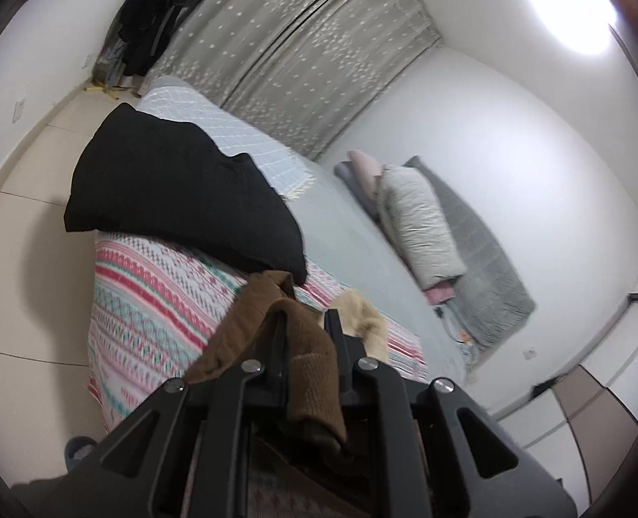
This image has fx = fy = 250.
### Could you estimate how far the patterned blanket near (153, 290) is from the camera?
Approximately 1.0ft

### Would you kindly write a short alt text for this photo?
A tilted view of a bedroom with clothing and pillows on a bed, seen from above a black gripper.

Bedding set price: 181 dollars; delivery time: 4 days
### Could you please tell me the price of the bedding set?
181 dollars

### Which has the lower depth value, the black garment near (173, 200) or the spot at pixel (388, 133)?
The black garment near (173, 200)

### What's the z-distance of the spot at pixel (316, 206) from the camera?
Approximately 3.5ft

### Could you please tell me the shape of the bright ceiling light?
Round

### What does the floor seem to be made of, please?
It seems to be made of pale, glossy tiles.

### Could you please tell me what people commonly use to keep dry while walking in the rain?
An umbrella or raincoat

